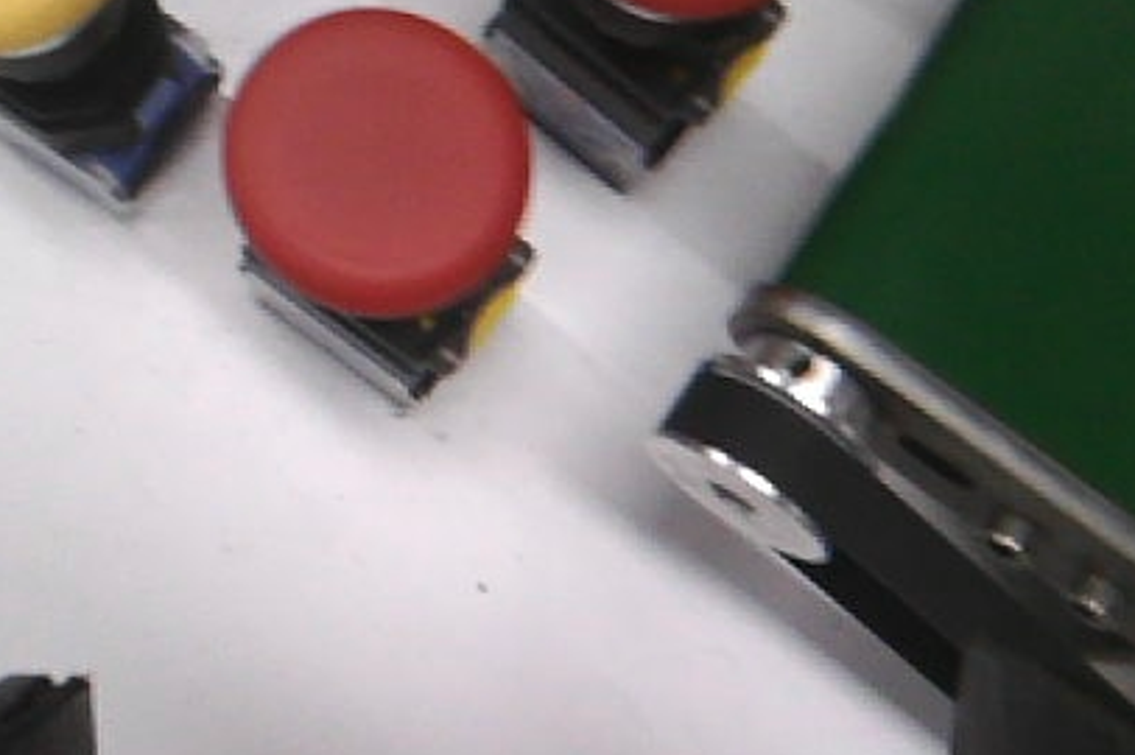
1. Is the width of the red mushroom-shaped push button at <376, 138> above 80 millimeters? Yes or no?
No.
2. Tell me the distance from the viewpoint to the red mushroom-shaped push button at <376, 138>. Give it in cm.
Close to 17.2 centimeters.
